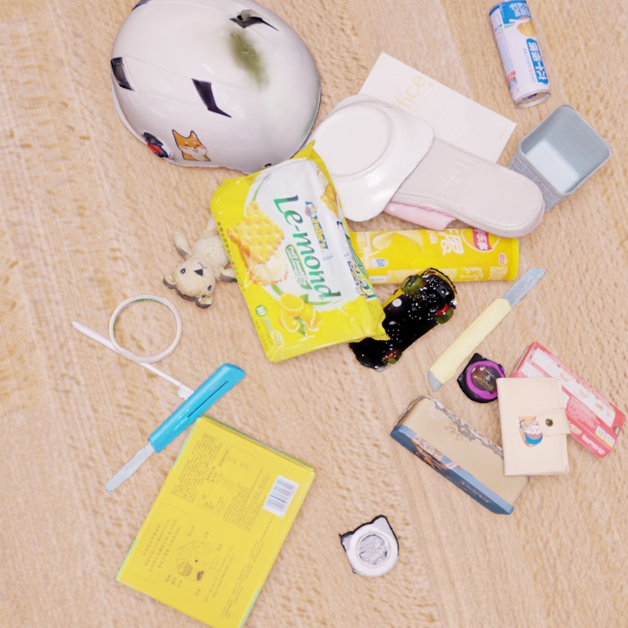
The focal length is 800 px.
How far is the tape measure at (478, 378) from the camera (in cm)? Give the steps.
Opposite edges: (491, 360), (471, 400)
True size across the line of sight ≈ 5.7 cm
Size in pixels = √((491 − 471)² + (400 − 360)²) = 45 px
Distance from the camera = focal length × true size / size in pixels = 800 × 5.7 / 45 = 101.3 cm
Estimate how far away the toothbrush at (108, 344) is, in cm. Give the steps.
Opposite edges: (72, 324), (190, 395)
True size across the line of sight ≈ 17.2 cm
Size in pixels = √((190 − 72)² + (395 − 324)²) = 138 px
Distance from the camera = focal length × true size / size in pixels = 800 × 17.2 / 138 = 99.7 cm
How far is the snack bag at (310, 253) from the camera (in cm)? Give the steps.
Opposite edges: (261, 170), (330, 346)
True size across the line of sight ≈ 22.6 cm
Size in pixels = √((330 − 261)² + (346 − 170)²) = 189 px
Distance from the camera = focal length × true size / size in pixels = 800 × 22.6 / 189 = 95.7 cm
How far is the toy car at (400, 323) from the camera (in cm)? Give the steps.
Opposite edges: (361, 364), (448, 277)
True size across the line of sight ≈ 15.4 cm
Size in pixels = √((448 − 361)² + (364 − 277)²) = 123 px
Distance from the camera = focal length × true size / size in pixels = 800 × 15.4 / 123 = 100.2 cm
